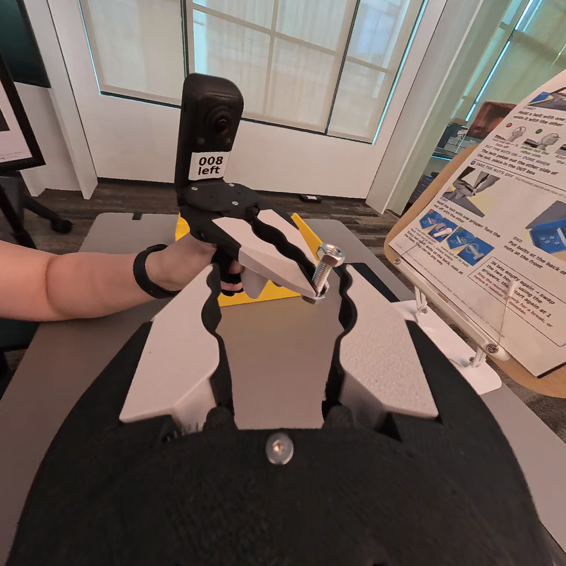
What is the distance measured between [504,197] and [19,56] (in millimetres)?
1558

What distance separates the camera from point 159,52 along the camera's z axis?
2035 mm

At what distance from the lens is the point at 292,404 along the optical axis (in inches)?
13.48

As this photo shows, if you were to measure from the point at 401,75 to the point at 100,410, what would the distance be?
380.9cm

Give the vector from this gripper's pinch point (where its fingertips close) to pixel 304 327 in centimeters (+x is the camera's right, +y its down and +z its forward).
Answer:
(4.2, 10.1, 30.8)

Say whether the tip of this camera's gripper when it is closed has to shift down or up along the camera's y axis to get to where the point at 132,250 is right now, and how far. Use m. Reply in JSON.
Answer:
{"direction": "up", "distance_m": 0.058}

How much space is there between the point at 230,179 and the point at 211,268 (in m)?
2.99

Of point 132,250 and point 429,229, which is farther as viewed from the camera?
point 132,250

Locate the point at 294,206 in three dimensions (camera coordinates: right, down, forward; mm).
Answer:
(139, -935, 2914)

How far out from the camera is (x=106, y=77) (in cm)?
202.8

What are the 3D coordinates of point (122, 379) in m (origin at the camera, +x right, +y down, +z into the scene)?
(-0.046, 0.028, 0.068)

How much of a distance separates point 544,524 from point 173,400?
49.0cm

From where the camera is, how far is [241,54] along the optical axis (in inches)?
86.78

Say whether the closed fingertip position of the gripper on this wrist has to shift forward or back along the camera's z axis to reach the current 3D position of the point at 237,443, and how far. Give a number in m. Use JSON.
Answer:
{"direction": "back", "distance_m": 0.101}

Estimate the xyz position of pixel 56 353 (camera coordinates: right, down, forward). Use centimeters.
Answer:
(-32.0, 10.0, 33.5)

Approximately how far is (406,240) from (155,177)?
9.269 ft

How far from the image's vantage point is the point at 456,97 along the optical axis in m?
2.67

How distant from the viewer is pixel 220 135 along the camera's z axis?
202 mm

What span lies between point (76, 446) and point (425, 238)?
485 mm

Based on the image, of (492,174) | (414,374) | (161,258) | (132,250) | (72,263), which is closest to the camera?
(414,374)

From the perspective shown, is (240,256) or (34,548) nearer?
(34,548)

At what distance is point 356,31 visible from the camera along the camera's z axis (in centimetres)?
236.0

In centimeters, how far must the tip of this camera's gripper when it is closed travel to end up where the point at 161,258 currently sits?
18.3

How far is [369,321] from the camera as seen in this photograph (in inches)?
3.46

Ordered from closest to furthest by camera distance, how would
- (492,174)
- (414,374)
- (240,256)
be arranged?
1. (414,374)
2. (240,256)
3. (492,174)

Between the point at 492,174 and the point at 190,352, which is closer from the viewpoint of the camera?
the point at 190,352

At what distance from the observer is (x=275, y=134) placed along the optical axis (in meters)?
2.65
